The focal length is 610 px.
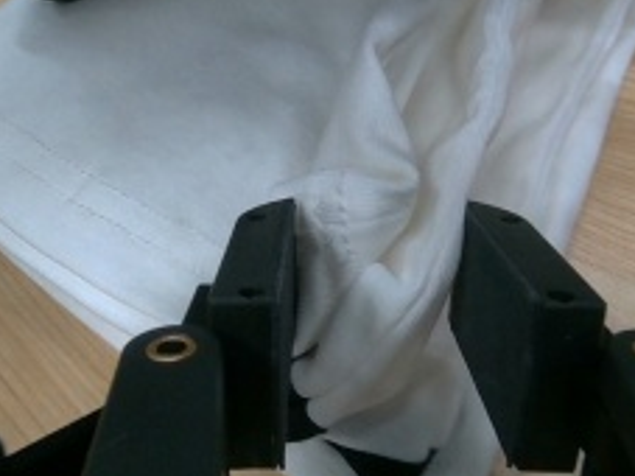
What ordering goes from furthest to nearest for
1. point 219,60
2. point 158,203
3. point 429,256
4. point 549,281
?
point 219,60 > point 158,203 > point 429,256 > point 549,281

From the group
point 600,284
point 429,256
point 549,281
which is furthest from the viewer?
point 600,284

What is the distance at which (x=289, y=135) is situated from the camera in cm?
16.0

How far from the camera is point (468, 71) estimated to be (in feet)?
0.434

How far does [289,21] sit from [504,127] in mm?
74

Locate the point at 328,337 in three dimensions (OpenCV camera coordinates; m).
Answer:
(0.002, 0.016, 0.096)

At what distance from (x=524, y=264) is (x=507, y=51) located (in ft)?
0.257

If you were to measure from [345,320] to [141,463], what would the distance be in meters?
0.047

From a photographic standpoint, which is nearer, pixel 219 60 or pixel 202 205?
pixel 202 205

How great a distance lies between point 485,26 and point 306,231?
2.86 inches

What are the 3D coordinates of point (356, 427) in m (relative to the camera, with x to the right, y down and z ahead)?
(0.006, 0.030, 0.098)

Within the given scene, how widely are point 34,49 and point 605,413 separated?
0.632 ft

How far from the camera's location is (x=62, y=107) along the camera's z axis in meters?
0.178

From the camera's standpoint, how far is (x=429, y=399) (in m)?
0.100

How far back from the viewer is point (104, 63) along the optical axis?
18.4 cm

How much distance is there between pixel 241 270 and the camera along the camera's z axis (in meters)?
0.080

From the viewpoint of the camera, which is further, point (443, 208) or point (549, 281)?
point (443, 208)

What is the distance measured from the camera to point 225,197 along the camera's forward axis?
149 millimetres

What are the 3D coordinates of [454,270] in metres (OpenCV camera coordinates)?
(0.022, 0.005, 0.098)

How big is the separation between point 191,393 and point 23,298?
0.111 meters

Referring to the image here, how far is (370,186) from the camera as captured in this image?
0.345ft

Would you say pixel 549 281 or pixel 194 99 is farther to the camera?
pixel 194 99

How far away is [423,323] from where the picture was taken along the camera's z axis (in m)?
0.094
